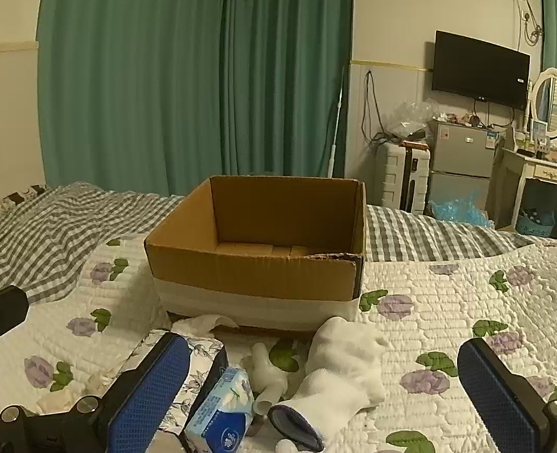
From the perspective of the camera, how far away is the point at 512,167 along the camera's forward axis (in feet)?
5.235

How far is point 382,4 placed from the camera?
1.684 metres

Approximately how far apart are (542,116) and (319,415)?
2.390 m

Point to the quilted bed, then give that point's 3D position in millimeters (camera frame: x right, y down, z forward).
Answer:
[509, 312], at (274, 101, 304)

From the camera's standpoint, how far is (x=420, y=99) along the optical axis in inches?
72.05

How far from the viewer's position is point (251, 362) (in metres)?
0.298

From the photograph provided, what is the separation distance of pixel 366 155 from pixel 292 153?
0.510 m

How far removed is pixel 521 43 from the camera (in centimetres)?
147.2

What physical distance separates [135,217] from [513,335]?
2.109ft

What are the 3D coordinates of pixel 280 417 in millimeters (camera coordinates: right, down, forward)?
(-3, 143, 212)

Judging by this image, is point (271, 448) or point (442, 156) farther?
point (442, 156)

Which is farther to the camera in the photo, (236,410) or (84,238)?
(84,238)

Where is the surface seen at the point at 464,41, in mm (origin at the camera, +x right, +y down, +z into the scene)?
(1133, -1219, 1562)

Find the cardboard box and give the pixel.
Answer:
[263,254]

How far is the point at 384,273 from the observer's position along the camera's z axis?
411 mm

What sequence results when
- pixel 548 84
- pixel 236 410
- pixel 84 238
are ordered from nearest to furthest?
1. pixel 236 410
2. pixel 84 238
3. pixel 548 84

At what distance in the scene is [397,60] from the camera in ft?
5.899

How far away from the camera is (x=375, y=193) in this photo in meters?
1.963

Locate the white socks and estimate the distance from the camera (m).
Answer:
(347, 374), 0.237 m

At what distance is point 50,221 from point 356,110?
1916 millimetres
